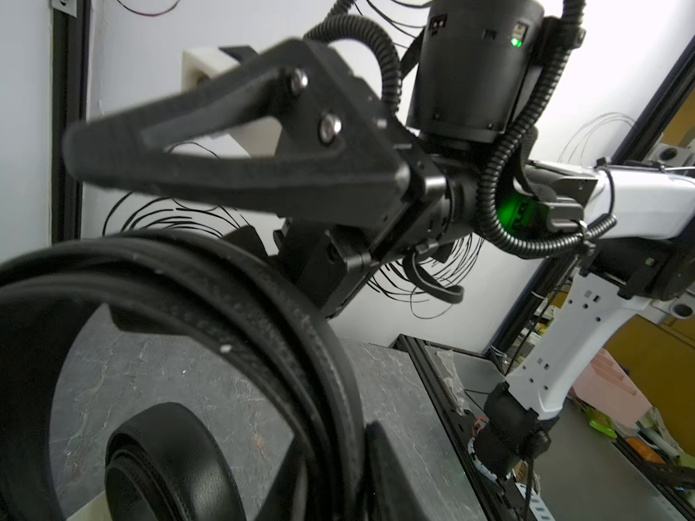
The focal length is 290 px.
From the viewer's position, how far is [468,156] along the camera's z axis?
0.447 feet

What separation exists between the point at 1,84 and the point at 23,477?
18.76 inches

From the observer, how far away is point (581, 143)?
0.64m

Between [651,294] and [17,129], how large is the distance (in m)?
0.81

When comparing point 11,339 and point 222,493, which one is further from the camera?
point 222,493

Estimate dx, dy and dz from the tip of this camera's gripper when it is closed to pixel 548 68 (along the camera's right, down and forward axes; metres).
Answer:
(0.085, -0.125, 0.028)

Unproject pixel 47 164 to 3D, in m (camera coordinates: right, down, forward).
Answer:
(-0.468, -0.140, 0.440)

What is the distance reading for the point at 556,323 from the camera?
425 mm

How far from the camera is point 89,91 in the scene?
1.452 ft

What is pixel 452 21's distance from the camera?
12.4 cm

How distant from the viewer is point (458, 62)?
12.5 cm

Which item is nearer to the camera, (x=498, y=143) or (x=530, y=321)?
(x=498, y=143)

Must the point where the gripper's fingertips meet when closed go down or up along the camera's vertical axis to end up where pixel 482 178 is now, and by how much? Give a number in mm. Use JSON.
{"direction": "up", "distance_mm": 85}

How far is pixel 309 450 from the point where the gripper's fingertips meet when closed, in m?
0.03

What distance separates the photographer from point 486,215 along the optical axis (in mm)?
132

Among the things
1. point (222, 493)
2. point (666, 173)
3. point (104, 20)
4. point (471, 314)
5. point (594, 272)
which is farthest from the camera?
point (471, 314)

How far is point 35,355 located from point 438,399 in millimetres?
613

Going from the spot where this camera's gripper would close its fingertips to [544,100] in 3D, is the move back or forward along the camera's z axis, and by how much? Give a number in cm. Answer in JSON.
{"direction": "forward", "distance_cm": 3.0}

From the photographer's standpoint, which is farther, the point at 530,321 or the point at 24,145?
the point at 530,321

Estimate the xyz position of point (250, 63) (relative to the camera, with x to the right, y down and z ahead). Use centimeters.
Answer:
(-2.8, -5.4, 8.5)

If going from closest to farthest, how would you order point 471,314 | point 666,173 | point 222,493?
point 222,493 < point 666,173 < point 471,314

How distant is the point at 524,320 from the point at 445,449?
454 mm

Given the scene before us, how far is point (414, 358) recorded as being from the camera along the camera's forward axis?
684mm

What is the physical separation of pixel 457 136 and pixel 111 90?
1.842 feet

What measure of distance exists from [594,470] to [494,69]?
840 millimetres

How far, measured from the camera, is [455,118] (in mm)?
130

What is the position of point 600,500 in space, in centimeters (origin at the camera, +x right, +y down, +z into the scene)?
(47.5, 42.5, 55.8)
